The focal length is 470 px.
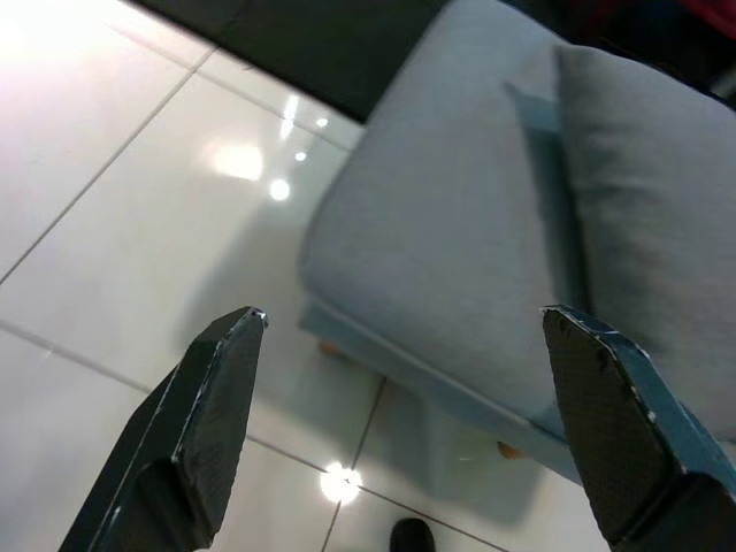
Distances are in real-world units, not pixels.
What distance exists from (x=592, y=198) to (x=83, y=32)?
0.974 meters

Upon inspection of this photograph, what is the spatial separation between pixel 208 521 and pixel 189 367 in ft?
0.083

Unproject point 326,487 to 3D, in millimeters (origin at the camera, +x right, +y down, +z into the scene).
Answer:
(-61, 324, 714)

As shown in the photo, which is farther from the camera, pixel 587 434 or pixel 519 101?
pixel 519 101

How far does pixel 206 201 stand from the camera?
84.3 cm

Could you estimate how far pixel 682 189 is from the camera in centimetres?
41.0

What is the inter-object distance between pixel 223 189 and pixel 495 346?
24.14 inches

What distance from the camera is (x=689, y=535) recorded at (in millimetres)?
66

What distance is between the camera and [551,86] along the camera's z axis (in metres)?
0.630

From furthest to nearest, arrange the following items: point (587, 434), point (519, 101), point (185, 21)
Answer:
point (185, 21), point (519, 101), point (587, 434)

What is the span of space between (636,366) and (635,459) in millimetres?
15

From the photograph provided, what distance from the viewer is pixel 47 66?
86.4cm

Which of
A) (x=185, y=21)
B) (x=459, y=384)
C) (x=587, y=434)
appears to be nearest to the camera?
(x=587, y=434)

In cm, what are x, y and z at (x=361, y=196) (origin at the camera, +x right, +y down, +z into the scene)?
(-0.5, -7.8, 47.3)

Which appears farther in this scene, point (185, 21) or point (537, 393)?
point (185, 21)

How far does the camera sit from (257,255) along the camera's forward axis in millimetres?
831

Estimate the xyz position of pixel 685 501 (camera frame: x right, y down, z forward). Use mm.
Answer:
(45, 32, 66)

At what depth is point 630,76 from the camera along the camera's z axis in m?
0.475

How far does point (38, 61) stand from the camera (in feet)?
2.832

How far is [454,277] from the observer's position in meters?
0.453

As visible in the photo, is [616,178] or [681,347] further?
[616,178]

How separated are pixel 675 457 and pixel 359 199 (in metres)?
0.421

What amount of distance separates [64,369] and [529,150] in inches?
27.05
